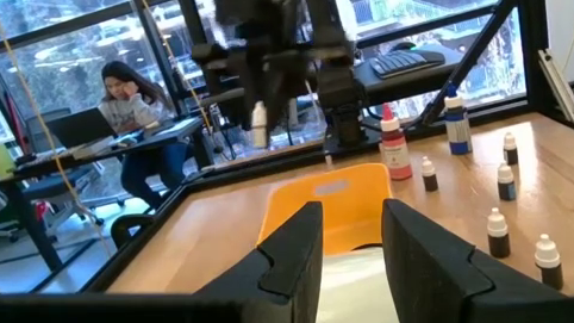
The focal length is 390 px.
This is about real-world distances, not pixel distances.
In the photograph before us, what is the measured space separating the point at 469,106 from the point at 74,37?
11.421 feet

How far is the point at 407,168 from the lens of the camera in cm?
65.0

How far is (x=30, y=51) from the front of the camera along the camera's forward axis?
3413mm

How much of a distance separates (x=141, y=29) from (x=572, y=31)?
3345 millimetres

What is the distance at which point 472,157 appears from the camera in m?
0.654

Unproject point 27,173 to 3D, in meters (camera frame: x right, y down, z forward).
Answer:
(-1.477, 0.066, 2.316)

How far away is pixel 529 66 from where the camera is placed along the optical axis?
0.736m

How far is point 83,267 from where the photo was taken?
2.719 metres

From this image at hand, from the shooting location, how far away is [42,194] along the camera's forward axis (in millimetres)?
3215

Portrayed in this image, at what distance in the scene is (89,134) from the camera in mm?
2559

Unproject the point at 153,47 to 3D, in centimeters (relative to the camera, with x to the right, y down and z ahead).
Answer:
(-114.1, -98.4, 337.3)

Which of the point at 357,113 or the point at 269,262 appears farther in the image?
the point at 357,113

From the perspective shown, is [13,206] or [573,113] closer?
[573,113]

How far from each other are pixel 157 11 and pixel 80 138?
137.6 centimetres

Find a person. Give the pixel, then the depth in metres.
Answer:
(126, 92), 2.699 metres

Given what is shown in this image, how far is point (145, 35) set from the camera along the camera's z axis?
3365mm

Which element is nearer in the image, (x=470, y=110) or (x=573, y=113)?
(x=573, y=113)

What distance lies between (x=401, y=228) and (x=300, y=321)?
0.032 m
